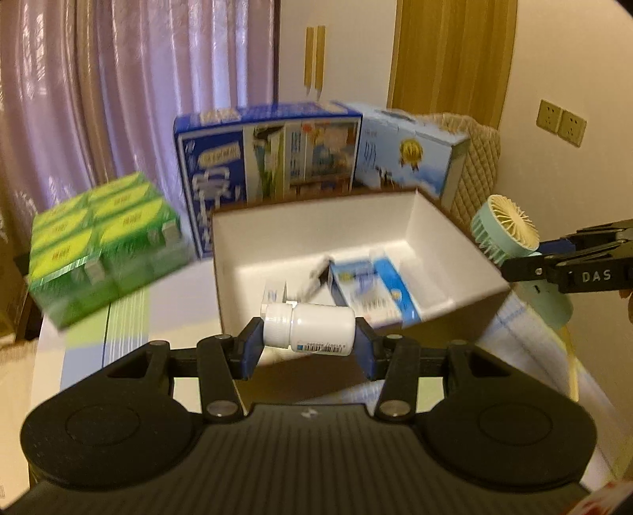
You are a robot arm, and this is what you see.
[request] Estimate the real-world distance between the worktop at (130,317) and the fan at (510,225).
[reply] 47.8 cm
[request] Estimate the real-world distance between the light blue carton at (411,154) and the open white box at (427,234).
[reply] 14.2 cm
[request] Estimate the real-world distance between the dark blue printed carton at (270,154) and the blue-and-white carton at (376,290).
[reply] 24.3 cm
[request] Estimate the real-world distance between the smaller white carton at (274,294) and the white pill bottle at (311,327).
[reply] 23.2 cm
